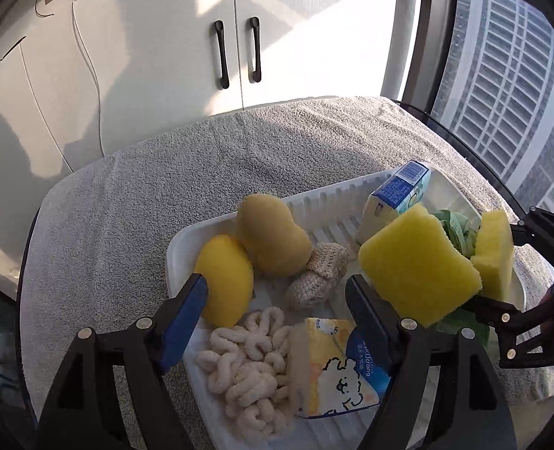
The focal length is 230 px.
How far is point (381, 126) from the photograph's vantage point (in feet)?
0.984

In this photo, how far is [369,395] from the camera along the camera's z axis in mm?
81

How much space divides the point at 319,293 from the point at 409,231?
67 mm

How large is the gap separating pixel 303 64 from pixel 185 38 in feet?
0.761

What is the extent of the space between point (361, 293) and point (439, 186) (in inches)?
7.25

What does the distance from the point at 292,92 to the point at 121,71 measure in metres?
0.335

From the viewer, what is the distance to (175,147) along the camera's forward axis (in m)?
0.266

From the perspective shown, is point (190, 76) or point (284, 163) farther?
point (190, 76)

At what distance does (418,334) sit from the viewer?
0.208ft

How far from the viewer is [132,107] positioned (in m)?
0.292

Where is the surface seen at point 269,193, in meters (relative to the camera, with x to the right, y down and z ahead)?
(-0.007, -0.030, 0.213)

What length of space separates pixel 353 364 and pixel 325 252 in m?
0.077

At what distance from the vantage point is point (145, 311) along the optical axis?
0.142 meters

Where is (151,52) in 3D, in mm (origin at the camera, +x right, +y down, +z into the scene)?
(-199, -272, 236)

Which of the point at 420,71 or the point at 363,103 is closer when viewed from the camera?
the point at 363,103

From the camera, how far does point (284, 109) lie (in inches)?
12.44

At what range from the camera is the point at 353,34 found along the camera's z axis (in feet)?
1.090

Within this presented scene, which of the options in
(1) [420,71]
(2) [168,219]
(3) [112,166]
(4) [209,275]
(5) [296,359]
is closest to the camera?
(5) [296,359]

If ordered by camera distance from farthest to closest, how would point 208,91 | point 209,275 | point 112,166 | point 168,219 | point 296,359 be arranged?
1. point 208,91
2. point 112,166
3. point 168,219
4. point 209,275
5. point 296,359

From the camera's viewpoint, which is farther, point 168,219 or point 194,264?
point 168,219

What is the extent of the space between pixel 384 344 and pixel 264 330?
69mm

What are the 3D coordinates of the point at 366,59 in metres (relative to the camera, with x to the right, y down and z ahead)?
(0.211, -0.385, 0.392)

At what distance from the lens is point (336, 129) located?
0.930 ft
